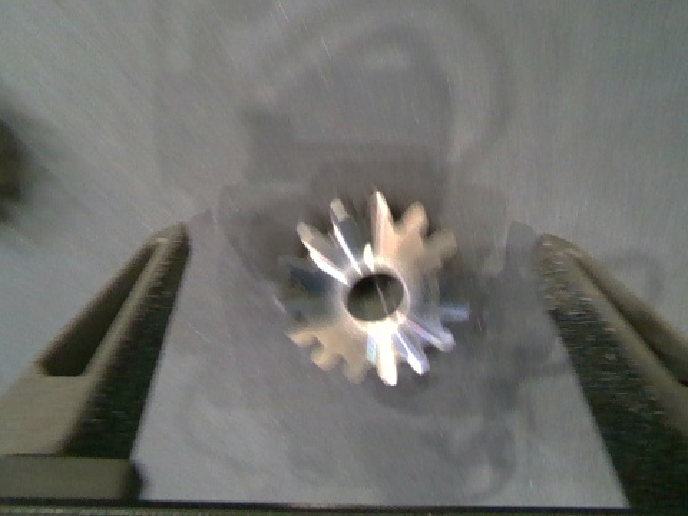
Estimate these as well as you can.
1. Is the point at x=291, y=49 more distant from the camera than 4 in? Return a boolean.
True
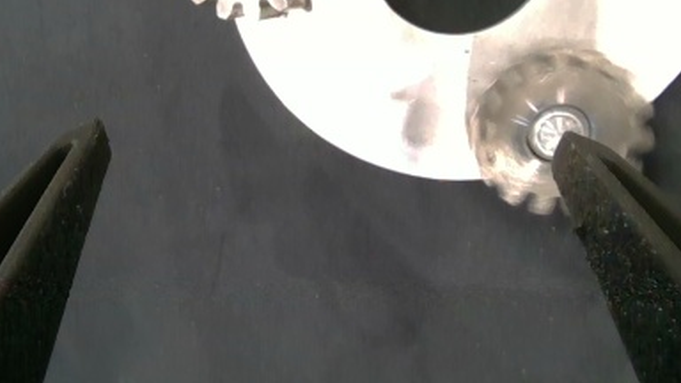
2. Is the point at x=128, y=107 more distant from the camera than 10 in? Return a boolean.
False
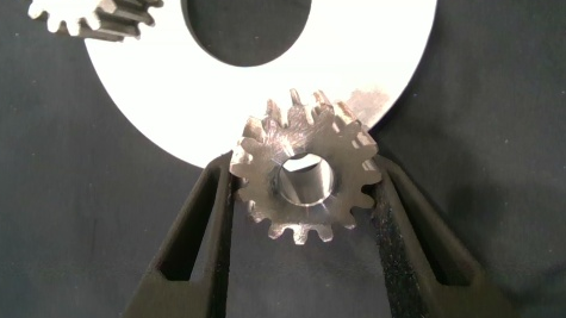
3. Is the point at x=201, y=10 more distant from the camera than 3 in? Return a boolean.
True
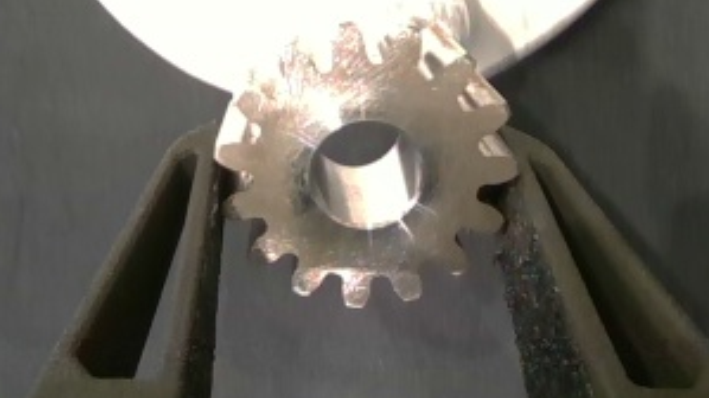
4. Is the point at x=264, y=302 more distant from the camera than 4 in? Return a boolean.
True
